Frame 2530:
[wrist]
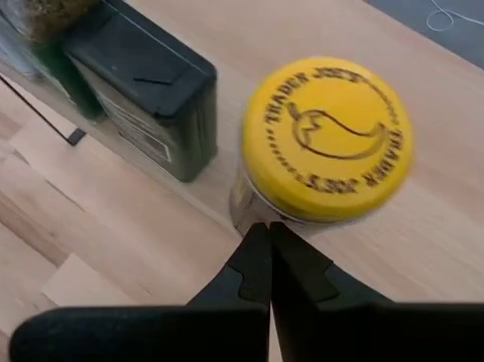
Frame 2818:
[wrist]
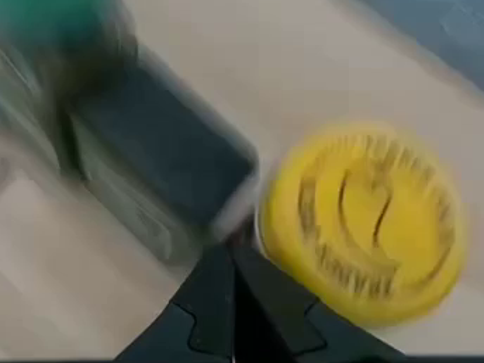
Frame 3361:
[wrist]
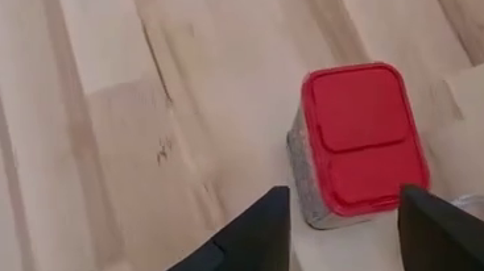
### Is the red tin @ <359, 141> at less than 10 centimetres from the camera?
no

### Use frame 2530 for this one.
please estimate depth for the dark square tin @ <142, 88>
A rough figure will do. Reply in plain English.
The dark square tin @ <142, 88> has a depth from the camera of 12 centimetres.

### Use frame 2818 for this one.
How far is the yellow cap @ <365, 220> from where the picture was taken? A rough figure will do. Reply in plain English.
By my estimate, the yellow cap @ <365, 220> is 11 centimetres from the camera.

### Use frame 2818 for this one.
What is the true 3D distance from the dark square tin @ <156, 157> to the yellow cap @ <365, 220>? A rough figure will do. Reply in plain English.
From the dark square tin @ <156, 157> to the yellow cap @ <365, 220> it is 6 centimetres.

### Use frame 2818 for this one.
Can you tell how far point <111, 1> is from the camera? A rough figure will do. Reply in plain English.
The z-distance from the camera to point <111, 1> is 12 centimetres.

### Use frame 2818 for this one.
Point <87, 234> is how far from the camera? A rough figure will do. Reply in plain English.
The range from the camera to point <87, 234> is 34 centimetres.

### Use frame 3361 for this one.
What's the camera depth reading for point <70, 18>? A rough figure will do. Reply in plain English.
The scene depth at point <70, 18> is 29 centimetres.

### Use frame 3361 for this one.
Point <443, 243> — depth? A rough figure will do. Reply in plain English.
From where the picture was taken, point <443, 243> is about 7 centimetres away.

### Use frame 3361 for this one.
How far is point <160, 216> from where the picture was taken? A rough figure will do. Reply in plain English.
From the lens, point <160, 216> is about 25 centimetres away.

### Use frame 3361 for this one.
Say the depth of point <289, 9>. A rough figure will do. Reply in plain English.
The distance from the camera to point <289, 9> comes out to 29 centimetres.

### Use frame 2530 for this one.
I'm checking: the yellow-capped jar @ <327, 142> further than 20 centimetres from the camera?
no

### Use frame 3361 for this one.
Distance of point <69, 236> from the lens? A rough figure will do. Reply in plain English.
The scene depth at point <69, 236> is 25 centimetres.

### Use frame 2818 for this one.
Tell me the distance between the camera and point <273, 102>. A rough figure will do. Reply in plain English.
The distance between the lens and point <273, 102> is 24 centimetres.

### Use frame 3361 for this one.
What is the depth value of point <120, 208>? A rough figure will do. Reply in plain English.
The distance between the lens and point <120, 208> is 25 centimetres.

